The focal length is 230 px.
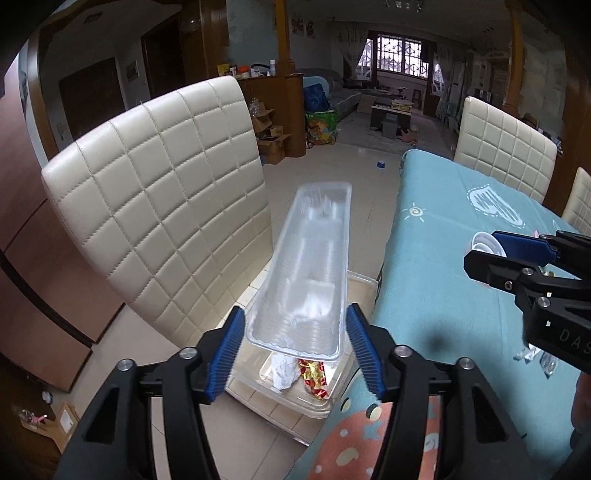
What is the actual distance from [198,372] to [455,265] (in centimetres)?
30.3

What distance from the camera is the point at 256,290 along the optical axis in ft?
2.001

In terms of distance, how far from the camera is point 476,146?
462 millimetres

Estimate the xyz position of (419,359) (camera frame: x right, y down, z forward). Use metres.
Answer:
(0.046, 0.040, 0.068)

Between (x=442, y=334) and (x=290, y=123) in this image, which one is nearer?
(x=442, y=334)

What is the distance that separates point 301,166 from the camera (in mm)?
2039

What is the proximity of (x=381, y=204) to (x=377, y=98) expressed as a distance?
3.411 metres

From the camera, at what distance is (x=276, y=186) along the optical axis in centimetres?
181.1

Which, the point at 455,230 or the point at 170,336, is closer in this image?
the point at 455,230

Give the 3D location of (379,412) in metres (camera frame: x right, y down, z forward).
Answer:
(0.070, 0.135, 0.144)

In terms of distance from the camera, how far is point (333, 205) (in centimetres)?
21.9

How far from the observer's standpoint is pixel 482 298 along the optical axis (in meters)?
0.205

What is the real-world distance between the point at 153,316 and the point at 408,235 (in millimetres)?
430

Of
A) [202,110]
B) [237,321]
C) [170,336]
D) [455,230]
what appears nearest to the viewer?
[237,321]

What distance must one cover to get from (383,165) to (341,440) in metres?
2.282

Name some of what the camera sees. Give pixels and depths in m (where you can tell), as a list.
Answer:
- clear bin (296,384)
- clear plastic tray (307,273)
- bench (443,259): 0.253 m

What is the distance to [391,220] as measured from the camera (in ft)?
4.805

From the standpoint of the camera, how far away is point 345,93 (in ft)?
11.427
